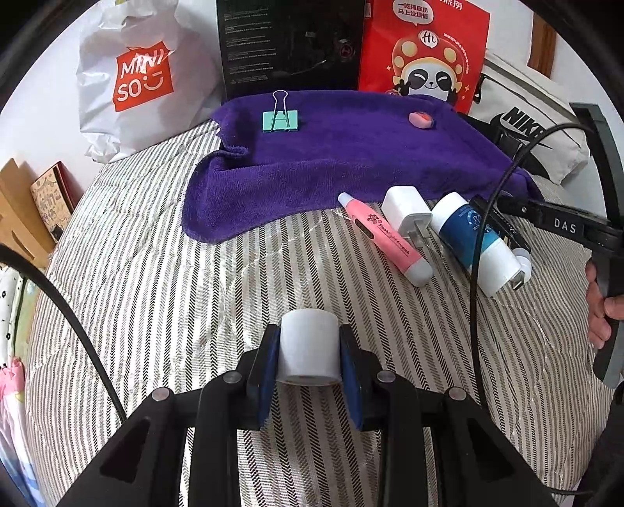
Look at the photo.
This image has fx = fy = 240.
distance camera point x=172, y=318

5.1 inches.

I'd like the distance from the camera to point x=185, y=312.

5.2 inches.

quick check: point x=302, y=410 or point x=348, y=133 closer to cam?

Point x=302, y=410.

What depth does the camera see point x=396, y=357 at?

4.7 inches.

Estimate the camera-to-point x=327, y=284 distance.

5.7 inches.

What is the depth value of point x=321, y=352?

3.8 inches.

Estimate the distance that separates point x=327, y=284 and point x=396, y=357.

2.3 inches.

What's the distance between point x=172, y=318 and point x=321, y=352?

3.8 inches.

